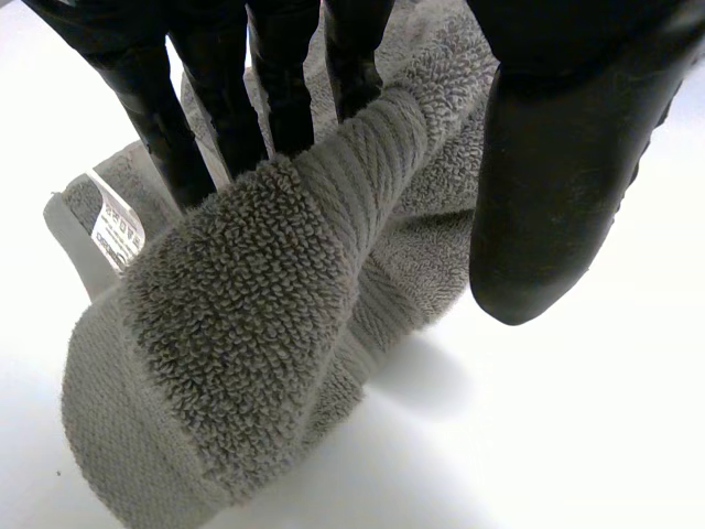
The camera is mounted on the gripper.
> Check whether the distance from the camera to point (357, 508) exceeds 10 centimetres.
Yes.
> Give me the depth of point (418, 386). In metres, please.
0.19 metres from the camera.
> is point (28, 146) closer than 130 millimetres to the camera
No.
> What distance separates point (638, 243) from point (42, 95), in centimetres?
They're about 46 centimetres apart.
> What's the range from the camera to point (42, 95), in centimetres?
Somewhere near 37 centimetres.
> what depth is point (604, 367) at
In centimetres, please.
That's 19 centimetres.
